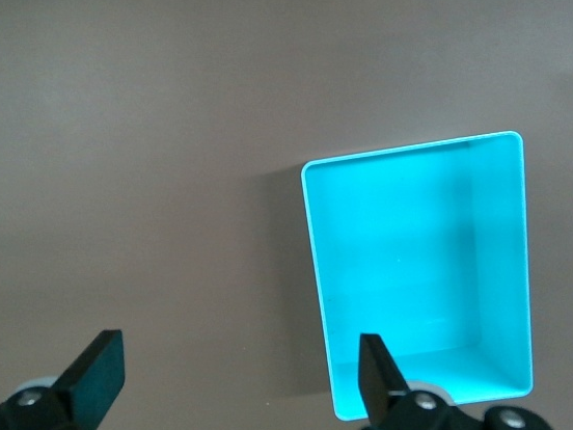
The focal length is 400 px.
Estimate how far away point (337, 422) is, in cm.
59.8
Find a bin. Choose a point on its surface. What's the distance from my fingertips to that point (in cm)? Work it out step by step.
Where the fingertips would meet: pixel (244, 342), depth ≈ 16.4 cm
Bin: pixel (426, 266), depth ≈ 55.6 cm
Ahead = object depth - fingertip depth = 55.6 - 16.4 = 39.2 cm
Right of the fingertips ≈ 22.6 cm
Down from the fingertips ≈ 3.8 cm
Total distance = √(ahead² + right² + down²) = √(39.2² + 22.6² + 3.8²) = 45.4 cm
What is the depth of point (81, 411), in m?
0.116
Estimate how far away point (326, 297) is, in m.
0.565
